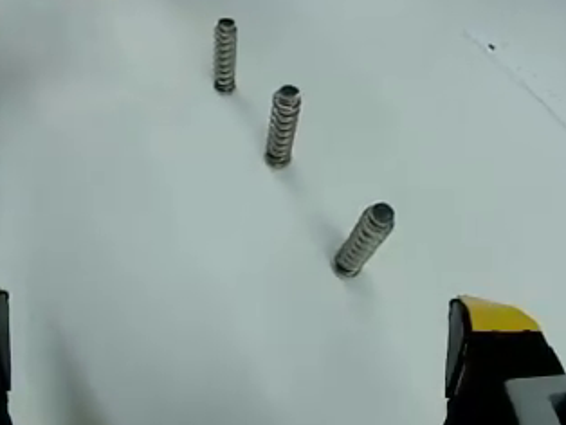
Check which of point (76, 254) and point (433, 139) is farther from the camera. Looks like point (433, 139).
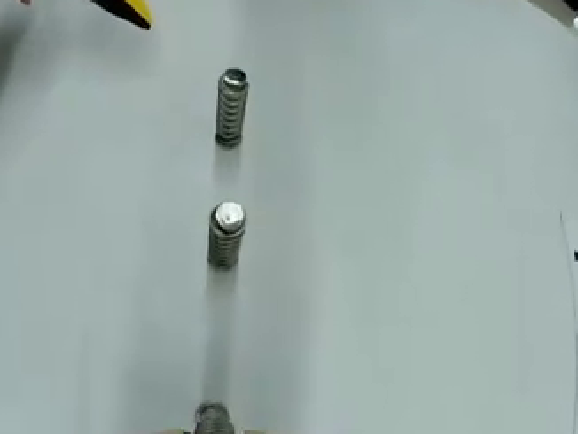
Check which of point (426, 119) and point (231, 130) is farther from the camera. Looks like point (426, 119).
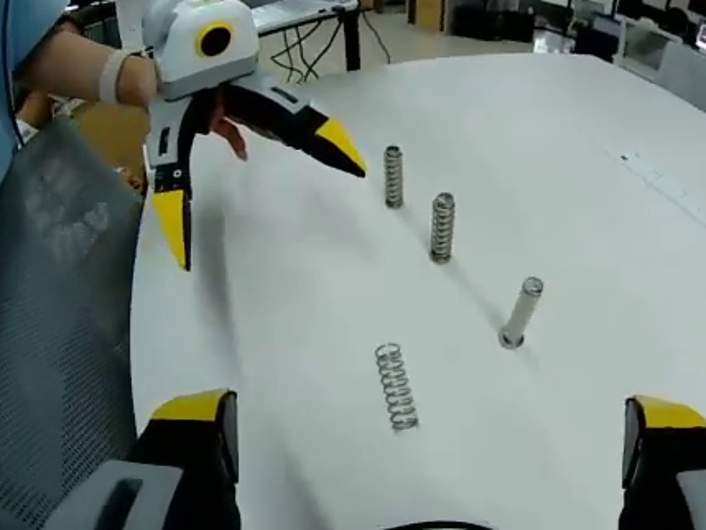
Check which of point (129, 259) and point (280, 464) is farther from the camera. Looks like point (129, 259).
